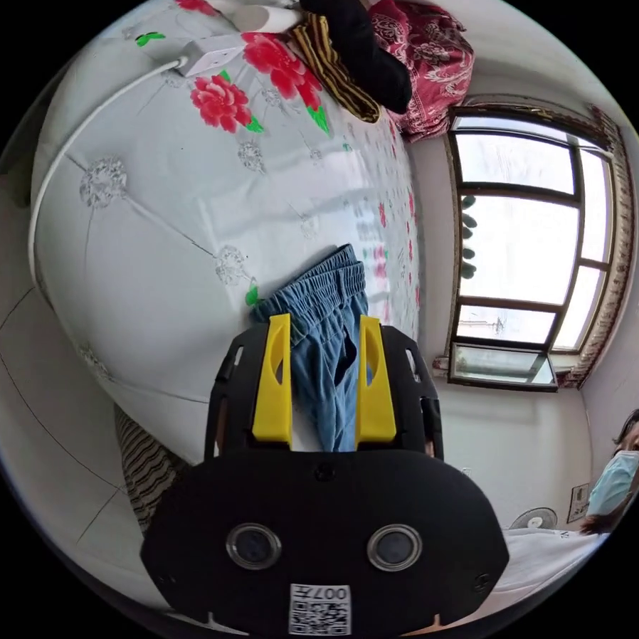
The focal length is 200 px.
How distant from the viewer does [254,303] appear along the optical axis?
0.619 ft

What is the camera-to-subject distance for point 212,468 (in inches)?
1.78

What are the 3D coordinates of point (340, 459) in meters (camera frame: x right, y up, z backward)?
(0.006, -0.041, -0.050)

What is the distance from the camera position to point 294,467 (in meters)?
0.05

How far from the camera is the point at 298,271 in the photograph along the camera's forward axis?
0.818 feet

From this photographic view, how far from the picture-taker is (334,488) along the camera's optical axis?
0.140 feet

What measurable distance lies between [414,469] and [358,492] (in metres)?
0.02

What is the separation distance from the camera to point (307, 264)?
0.866 feet

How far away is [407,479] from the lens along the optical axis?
4.3cm

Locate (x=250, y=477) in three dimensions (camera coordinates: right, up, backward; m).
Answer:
(-0.020, -0.045, -0.044)

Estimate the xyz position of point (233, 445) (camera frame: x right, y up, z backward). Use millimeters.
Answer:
(-30, -43, -58)

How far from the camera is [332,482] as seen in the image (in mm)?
44

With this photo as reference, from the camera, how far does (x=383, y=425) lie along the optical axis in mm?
64
